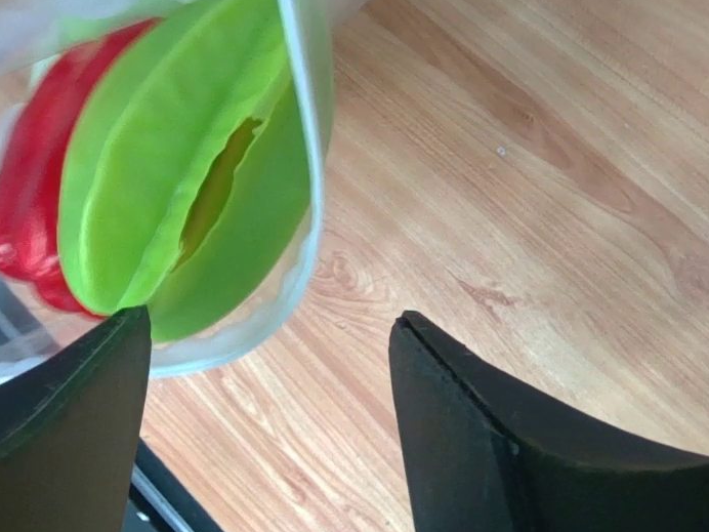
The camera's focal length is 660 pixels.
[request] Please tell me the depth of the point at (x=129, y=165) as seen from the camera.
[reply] 171 mm
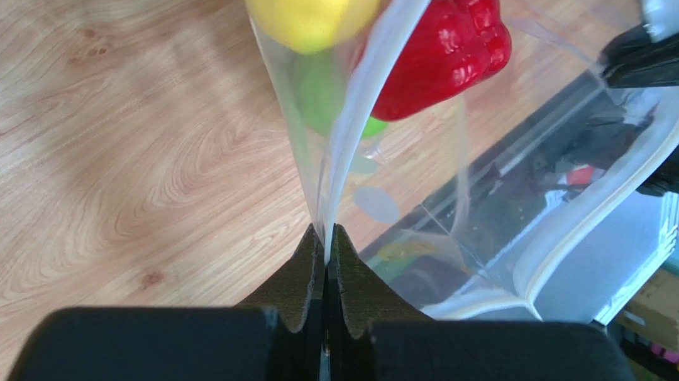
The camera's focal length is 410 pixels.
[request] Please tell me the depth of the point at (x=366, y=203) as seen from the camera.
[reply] 401 mm
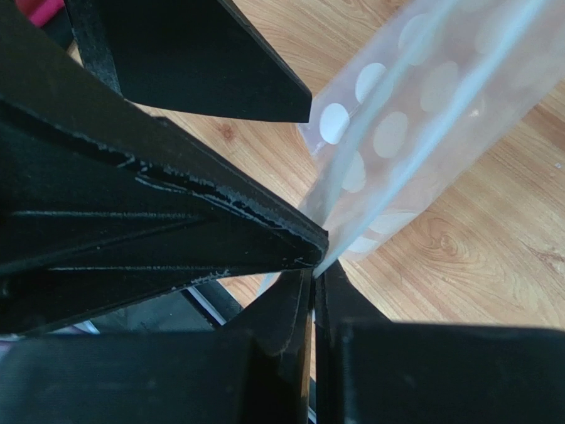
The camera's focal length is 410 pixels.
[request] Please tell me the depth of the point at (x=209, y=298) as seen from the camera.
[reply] 402 mm
